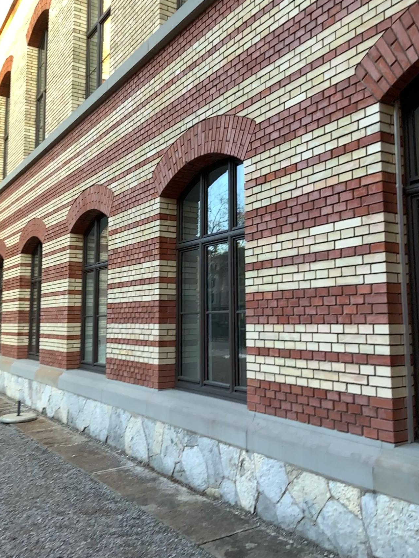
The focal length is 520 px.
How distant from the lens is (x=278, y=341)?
4433mm

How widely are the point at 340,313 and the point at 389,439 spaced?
918mm

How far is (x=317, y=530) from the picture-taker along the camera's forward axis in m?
3.87

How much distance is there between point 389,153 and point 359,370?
61.9 inches

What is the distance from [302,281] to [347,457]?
1.34 meters

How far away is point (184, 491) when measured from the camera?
4972mm

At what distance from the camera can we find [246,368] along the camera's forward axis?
15.8 feet

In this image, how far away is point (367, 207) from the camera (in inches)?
147

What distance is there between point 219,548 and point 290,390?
127 centimetres

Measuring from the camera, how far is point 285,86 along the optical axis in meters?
4.48

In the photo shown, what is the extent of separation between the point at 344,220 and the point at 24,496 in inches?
147

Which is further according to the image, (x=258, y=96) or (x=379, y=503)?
(x=258, y=96)

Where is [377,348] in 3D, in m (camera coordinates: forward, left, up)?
(3.68, -1.17, -0.49)

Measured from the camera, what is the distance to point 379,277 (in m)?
3.68

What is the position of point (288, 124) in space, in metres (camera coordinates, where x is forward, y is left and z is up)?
(4.43, -0.67, 1.33)

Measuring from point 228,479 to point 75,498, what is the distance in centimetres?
140

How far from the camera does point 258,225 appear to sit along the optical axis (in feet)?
15.5

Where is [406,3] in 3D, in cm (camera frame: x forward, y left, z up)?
(348, -133, 187)

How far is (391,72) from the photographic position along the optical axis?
3.54 meters
